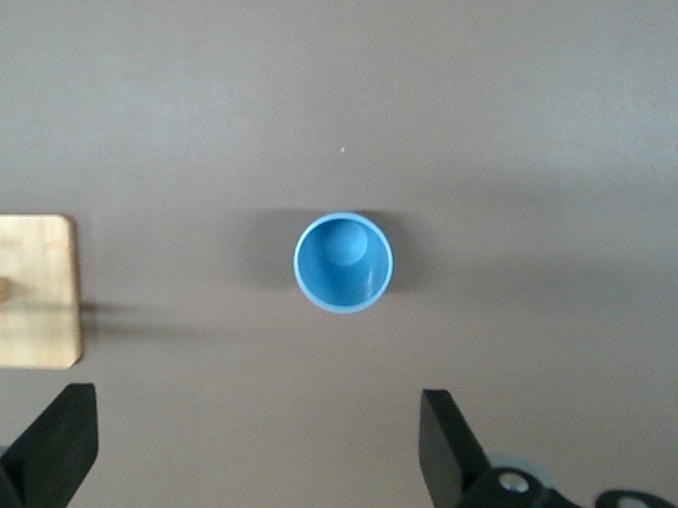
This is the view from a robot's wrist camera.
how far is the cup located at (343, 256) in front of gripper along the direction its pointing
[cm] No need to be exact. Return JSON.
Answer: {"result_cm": 37}
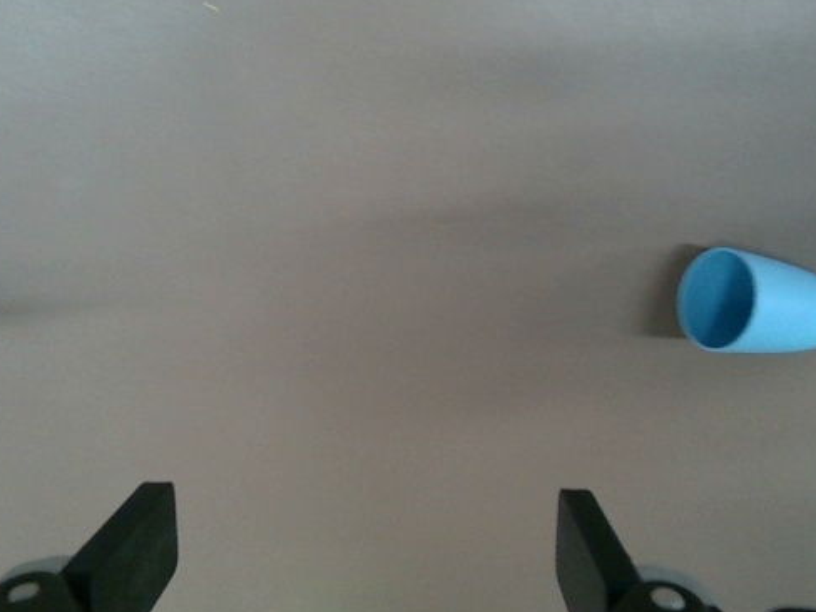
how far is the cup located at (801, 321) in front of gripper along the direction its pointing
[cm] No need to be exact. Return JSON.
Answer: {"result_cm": 31}
